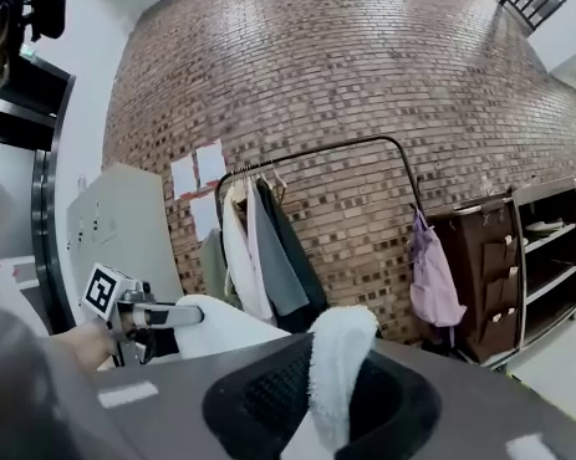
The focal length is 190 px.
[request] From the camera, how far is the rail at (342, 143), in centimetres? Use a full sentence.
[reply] In this image, the depth of the rail at (342, 143) is roughly 89.7 cm.
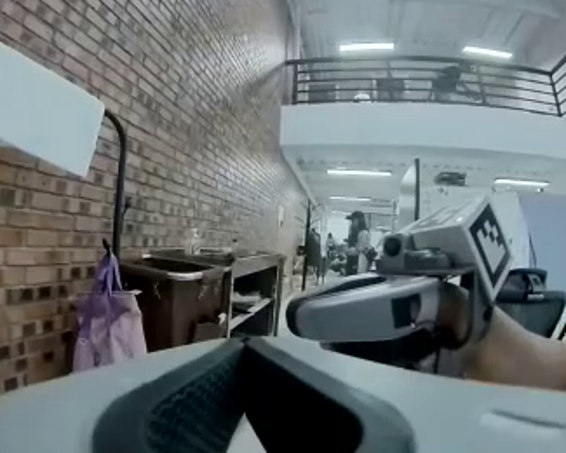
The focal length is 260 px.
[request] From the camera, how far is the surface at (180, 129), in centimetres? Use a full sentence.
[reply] In this image, the depth of the surface at (180, 129) is roughly 134.3 cm.
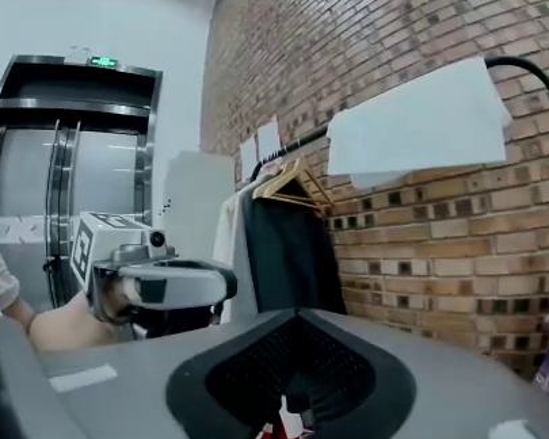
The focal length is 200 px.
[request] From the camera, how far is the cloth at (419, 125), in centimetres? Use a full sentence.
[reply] In this image, the depth of the cloth at (419, 125) is roughly 35.6 cm.
